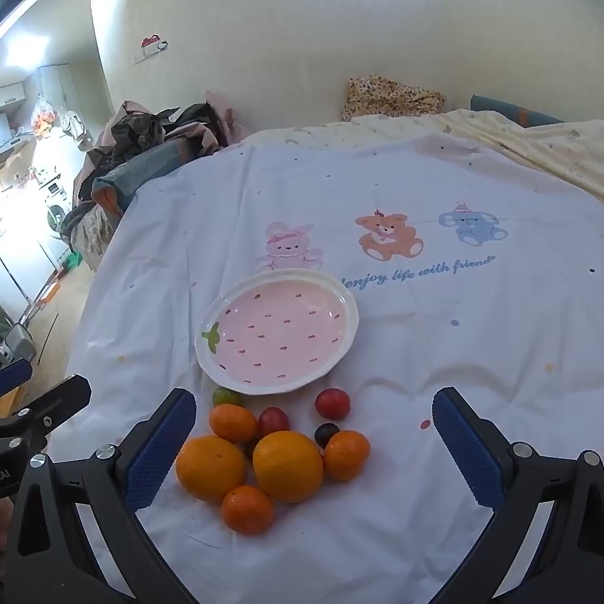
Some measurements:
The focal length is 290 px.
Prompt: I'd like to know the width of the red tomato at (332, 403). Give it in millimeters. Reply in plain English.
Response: A gripper closing on the red tomato at (332, 403) needs an opening of about 33 mm.

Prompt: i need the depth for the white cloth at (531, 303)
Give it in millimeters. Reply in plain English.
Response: In this image, the depth of the white cloth at (531, 303) is roughly 299 mm.

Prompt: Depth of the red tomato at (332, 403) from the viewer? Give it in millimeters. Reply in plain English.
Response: In camera coordinates, the red tomato at (332, 403) has a depth of 257 mm.

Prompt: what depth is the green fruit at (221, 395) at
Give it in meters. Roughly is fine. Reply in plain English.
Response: The green fruit at (221, 395) is at a depth of 0.27 m.

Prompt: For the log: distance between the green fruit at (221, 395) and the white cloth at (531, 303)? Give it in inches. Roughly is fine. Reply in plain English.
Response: The straight-line distance between the green fruit at (221, 395) and the white cloth at (531, 303) is 15 in.

